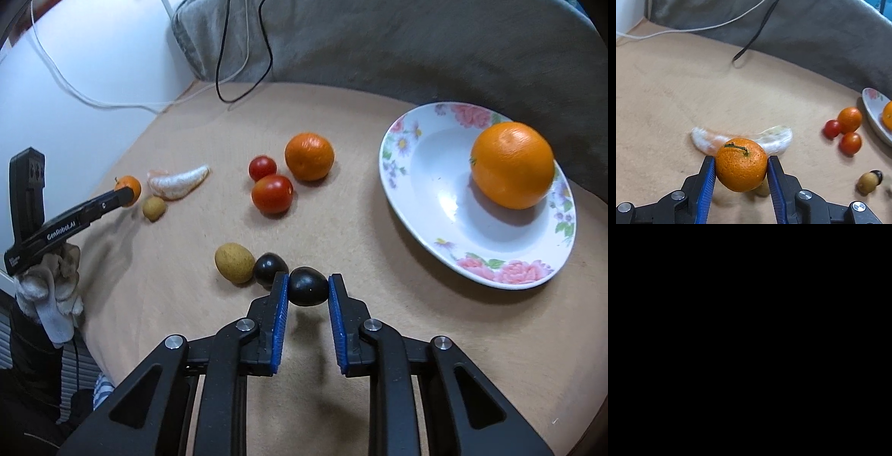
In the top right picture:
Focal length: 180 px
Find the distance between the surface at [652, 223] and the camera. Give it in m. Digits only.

0.06

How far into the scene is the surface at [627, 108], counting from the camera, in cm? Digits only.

16

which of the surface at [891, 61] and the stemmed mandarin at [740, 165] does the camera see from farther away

surface at [891, 61]

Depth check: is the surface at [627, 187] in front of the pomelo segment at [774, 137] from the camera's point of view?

yes

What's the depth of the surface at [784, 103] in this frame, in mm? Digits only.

255

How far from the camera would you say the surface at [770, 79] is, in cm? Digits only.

29

